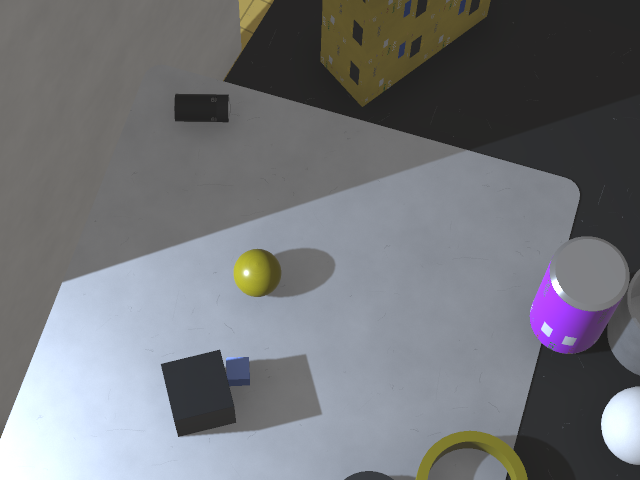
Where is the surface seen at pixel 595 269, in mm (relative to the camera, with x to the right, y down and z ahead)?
(226, 24, 1264)

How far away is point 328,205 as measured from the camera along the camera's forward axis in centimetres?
141.4

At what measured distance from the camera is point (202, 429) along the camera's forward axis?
1.327 metres

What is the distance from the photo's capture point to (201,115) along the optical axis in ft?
4.672

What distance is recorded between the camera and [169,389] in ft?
4.238

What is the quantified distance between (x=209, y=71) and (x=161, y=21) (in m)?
0.298

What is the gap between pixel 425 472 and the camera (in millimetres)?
1297

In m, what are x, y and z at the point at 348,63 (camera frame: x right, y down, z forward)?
(0.026, -0.162, 1.411)

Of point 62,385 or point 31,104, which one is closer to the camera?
point 62,385

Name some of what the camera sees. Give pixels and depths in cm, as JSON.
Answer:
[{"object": "block", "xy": [199, 393], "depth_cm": 129.1}, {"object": "can", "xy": [579, 294], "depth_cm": 125.5}]

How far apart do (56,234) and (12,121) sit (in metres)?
0.320

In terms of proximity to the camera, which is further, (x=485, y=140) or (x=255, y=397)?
(x=485, y=140)

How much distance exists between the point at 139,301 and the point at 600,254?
1.343 ft

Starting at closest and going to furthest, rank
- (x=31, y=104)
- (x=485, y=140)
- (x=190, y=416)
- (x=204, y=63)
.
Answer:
(x=190, y=416) < (x=485, y=140) < (x=31, y=104) < (x=204, y=63)

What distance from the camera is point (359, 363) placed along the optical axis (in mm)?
1357

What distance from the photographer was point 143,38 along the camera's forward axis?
188.2cm

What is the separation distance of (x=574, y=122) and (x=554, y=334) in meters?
0.232

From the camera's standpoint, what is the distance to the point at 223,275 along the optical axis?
4.548 feet
